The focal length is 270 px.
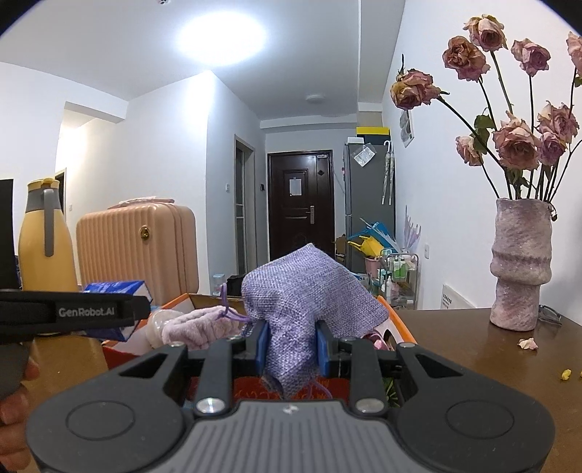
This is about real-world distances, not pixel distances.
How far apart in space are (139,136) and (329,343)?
358.8 cm

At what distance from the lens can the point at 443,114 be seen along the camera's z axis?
44.14 inches

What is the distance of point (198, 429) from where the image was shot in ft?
0.15

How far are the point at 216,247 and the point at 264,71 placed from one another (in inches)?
85.56

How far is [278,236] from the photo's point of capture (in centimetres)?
481.8

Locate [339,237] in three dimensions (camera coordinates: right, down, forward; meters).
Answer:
(0.743, -0.388, 4.162)

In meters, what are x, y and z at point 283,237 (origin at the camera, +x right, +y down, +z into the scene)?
(-0.145, -0.437, 4.807)

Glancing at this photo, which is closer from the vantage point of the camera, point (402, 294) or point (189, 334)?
point (189, 334)

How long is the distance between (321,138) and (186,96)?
2.51 m

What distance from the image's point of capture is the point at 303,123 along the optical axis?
412.6 cm

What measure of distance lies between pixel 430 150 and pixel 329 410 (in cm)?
178.4

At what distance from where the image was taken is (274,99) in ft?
11.32

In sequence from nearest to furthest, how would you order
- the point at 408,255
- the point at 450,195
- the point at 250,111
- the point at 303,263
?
1. the point at 303,263
2. the point at 450,195
3. the point at 408,255
4. the point at 250,111

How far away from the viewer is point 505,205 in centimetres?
36.0

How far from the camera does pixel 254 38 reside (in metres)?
1.89

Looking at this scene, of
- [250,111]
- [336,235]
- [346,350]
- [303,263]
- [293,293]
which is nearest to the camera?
[346,350]

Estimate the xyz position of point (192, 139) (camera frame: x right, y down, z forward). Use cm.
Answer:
(-107.8, -132.8, 258.5)

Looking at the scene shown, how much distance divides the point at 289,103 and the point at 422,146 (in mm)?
2716

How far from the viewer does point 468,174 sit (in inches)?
37.49

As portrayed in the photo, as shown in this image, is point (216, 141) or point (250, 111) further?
point (250, 111)

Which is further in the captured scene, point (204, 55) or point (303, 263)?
point (204, 55)

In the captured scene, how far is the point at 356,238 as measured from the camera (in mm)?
2756

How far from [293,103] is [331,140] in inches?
40.57
